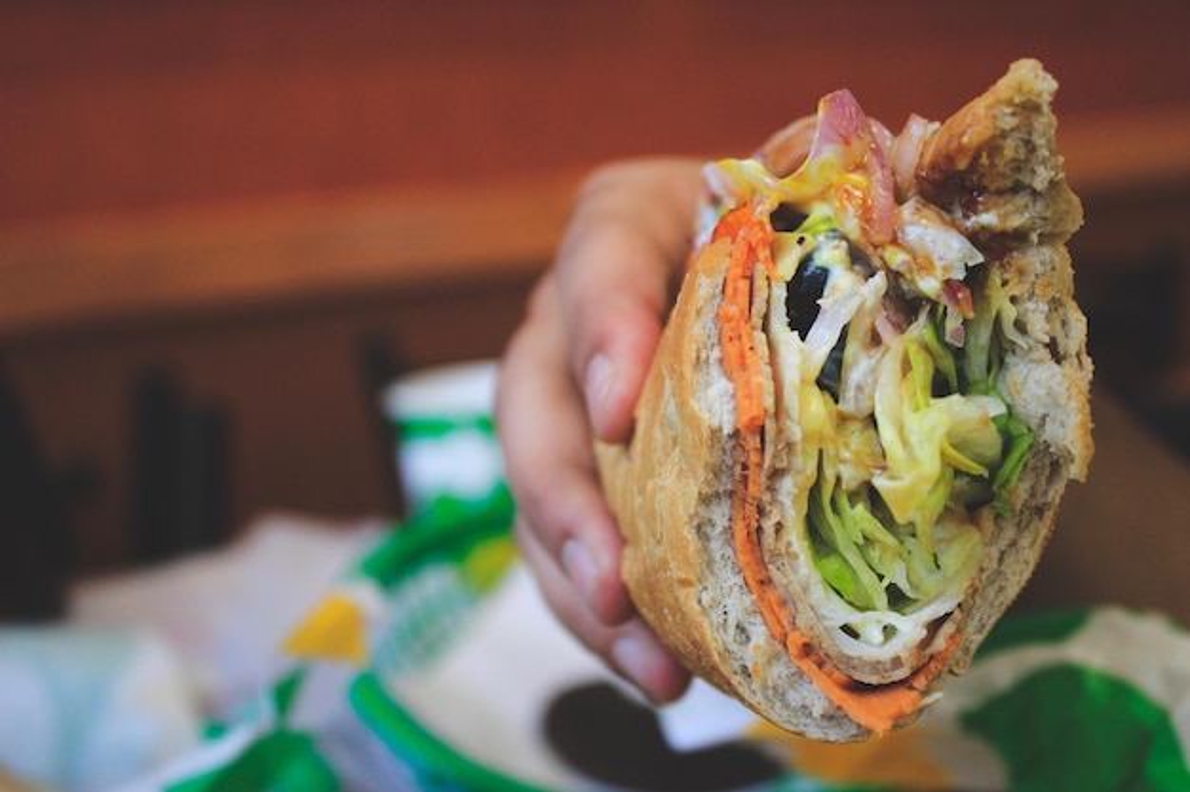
[INFO] viewer distance to the sub sandwich @ column 860, row 407: 25.4 centimetres
[INFO] camera range to point column 749, row 314: 25.3 centimetres
[INFO] point column 896, row 388 z-depth: 25.1 centimetres
[INFO] depth of point column 786, row 354: 25.2 centimetres
